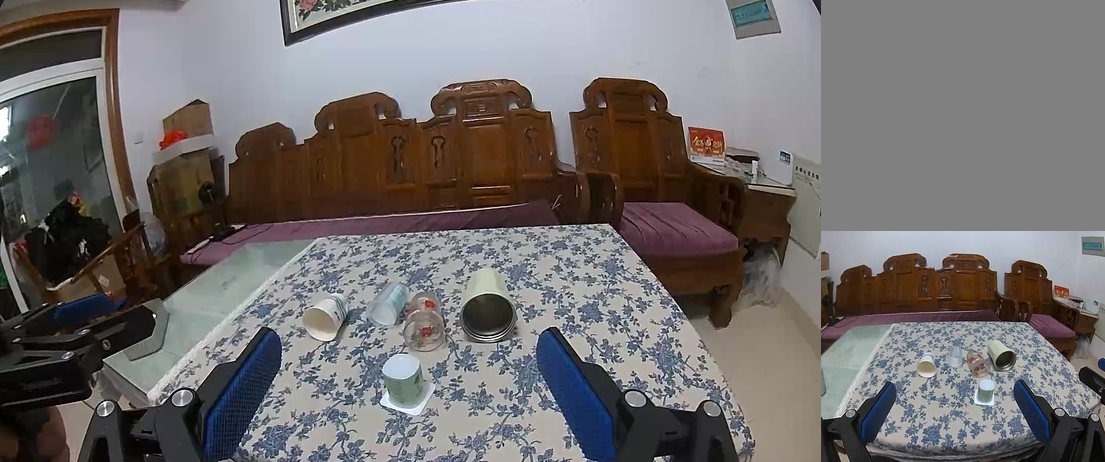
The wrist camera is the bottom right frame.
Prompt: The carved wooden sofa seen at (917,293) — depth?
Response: The carved wooden sofa seen at (917,293) sits about 1496 millimeters away.

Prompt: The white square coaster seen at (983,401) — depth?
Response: The white square coaster seen at (983,401) sits about 422 millimeters away.

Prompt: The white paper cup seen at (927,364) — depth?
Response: The white paper cup seen at (927,364) sits about 497 millimeters away.

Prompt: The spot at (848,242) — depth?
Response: The spot at (848,242) sits about 1093 millimeters away.

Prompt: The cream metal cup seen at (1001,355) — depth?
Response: The cream metal cup seen at (1001,355) sits about 573 millimeters away.

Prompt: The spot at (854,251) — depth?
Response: The spot at (854,251) sits about 1188 millimeters away.

